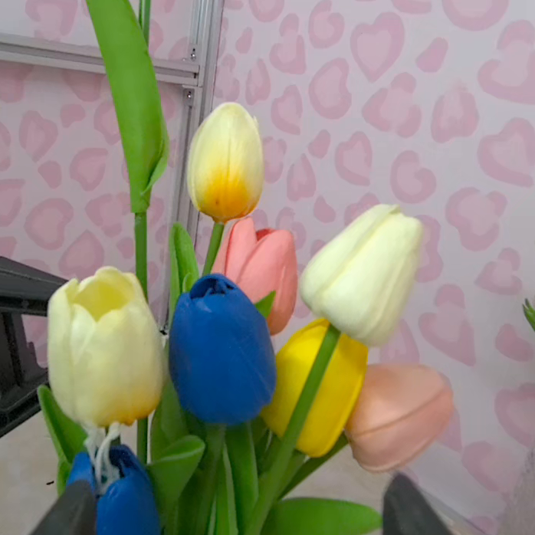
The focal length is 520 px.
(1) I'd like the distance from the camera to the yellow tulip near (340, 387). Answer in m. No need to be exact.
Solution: About 0.18 m from the camera.
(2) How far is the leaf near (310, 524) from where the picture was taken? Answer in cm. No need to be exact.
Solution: I'd estimate 19 cm.
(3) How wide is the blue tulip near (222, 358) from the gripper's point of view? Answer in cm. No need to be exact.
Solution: Probably around 3 cm.
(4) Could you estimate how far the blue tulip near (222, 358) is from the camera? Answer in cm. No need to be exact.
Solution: The camera is 15 cm from the blue tulip near (222, 358).
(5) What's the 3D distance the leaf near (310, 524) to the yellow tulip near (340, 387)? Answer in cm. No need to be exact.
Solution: My estimate is 5 cm.
